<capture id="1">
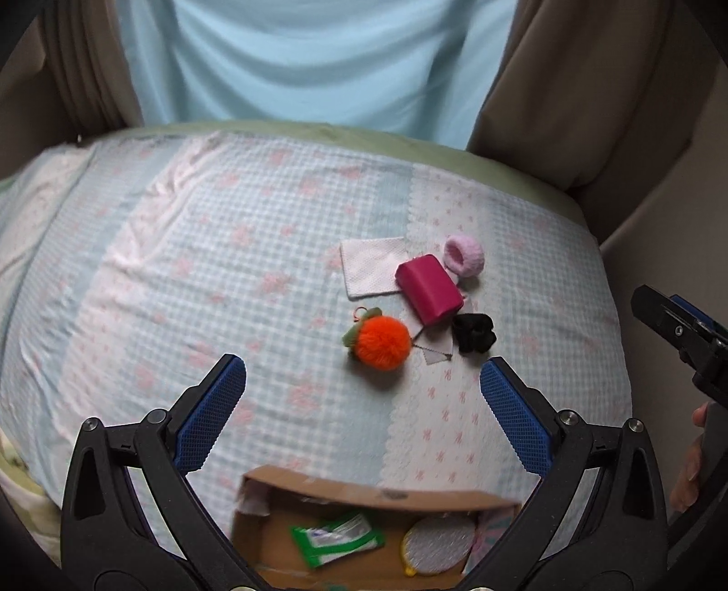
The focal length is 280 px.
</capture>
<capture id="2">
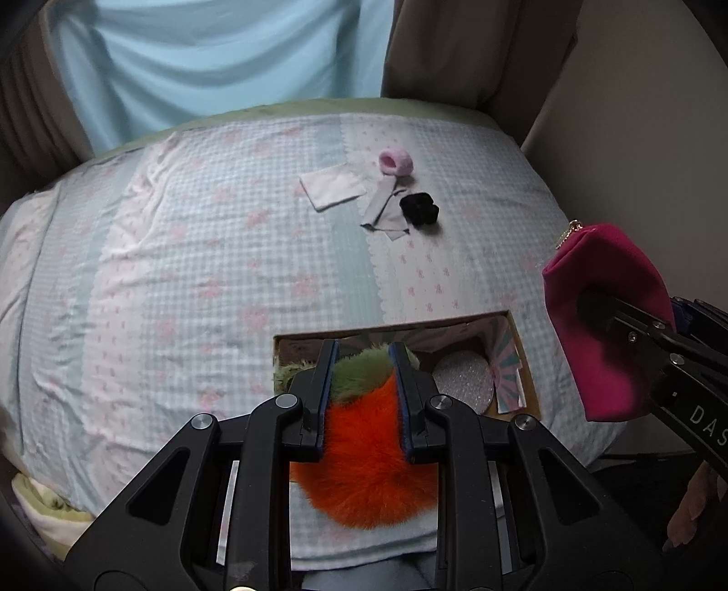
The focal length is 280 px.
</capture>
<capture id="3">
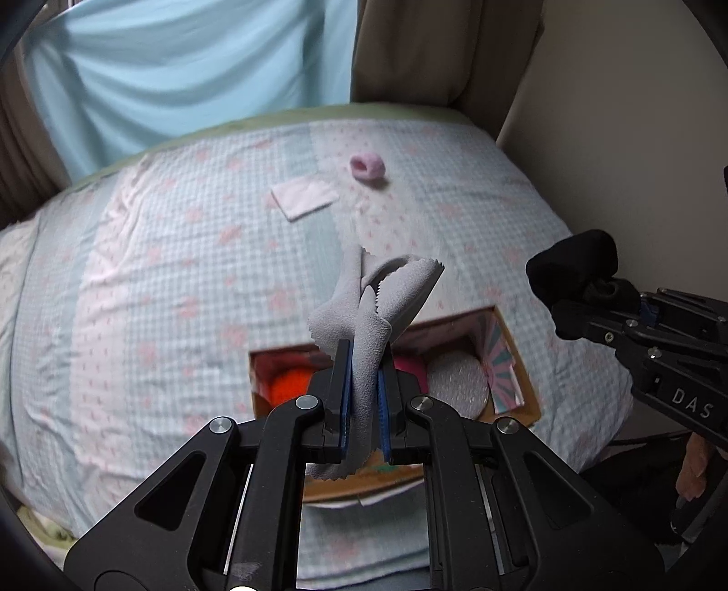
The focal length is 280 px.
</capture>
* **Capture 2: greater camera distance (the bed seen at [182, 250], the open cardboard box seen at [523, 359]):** The bed.
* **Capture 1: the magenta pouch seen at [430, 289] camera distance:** 15.4 in.
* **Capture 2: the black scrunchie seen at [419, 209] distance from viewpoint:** 19.4 in.
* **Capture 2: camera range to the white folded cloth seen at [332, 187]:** 21.3 in.
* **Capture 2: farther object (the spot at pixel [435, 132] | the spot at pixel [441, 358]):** The spot at pixel [435, 132].
